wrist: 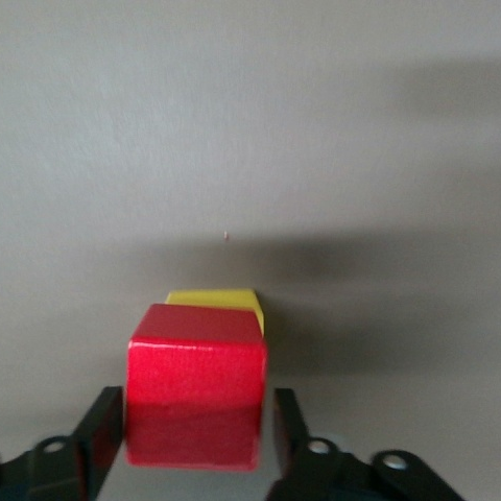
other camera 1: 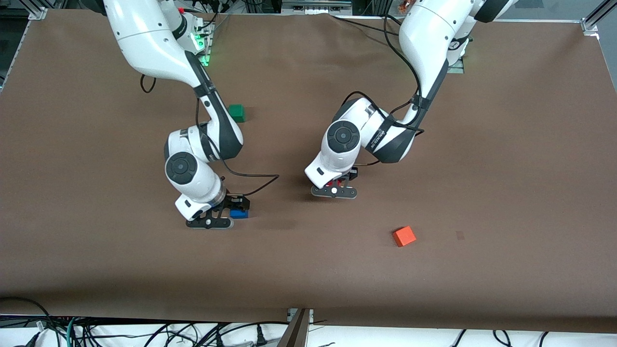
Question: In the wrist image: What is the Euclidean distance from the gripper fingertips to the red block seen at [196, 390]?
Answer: That's about 2.1 cm.

